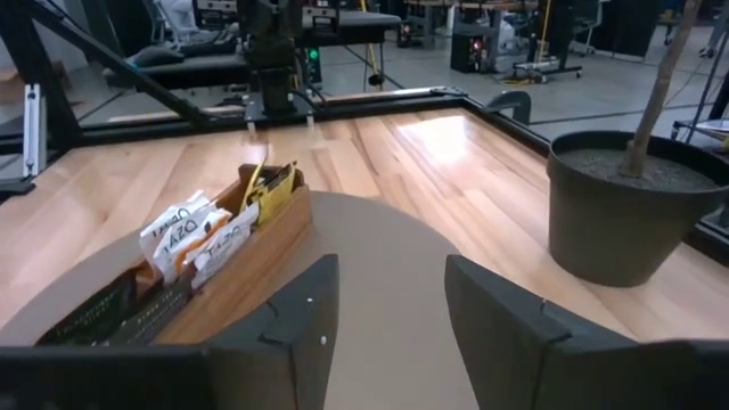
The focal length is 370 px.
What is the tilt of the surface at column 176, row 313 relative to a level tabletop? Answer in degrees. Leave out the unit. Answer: 73
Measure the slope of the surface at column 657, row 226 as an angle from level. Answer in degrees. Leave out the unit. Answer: 80
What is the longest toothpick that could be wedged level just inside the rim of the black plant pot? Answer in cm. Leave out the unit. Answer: 11.1
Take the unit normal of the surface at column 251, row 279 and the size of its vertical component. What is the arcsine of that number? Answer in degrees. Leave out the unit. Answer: 2
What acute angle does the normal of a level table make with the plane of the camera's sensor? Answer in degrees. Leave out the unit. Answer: 31
